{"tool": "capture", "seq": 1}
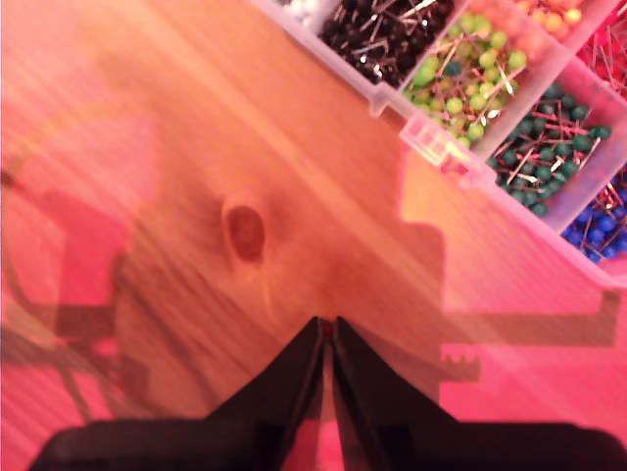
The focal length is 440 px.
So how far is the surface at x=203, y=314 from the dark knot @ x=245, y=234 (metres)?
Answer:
Roughly 0.028 m.
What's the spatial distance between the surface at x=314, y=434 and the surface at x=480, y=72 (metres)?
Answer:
Roughly 0.099 m.
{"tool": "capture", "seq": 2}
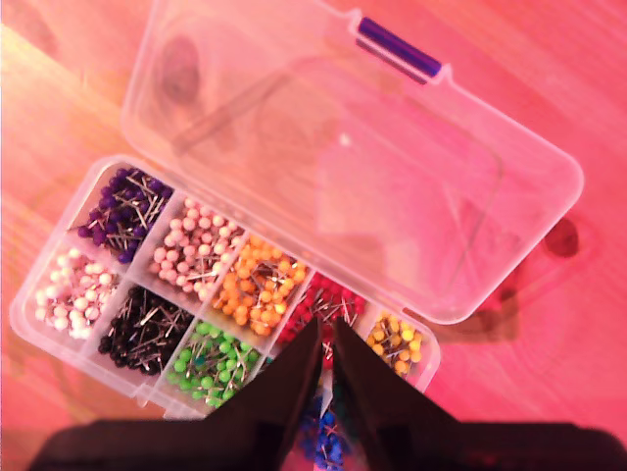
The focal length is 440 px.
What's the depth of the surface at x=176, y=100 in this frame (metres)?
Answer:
Roughly 0.155 m.
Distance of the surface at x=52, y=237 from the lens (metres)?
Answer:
Roughly 0.142 m.
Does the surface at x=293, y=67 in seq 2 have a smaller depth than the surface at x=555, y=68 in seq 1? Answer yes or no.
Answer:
No.
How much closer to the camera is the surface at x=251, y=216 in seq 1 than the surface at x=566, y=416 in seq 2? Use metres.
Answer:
0.039 m.
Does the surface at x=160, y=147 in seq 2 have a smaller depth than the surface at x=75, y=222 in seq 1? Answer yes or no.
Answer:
No.
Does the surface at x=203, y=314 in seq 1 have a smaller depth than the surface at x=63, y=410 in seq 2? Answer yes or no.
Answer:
Yes.
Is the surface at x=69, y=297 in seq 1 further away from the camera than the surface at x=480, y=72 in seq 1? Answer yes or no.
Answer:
Yes.
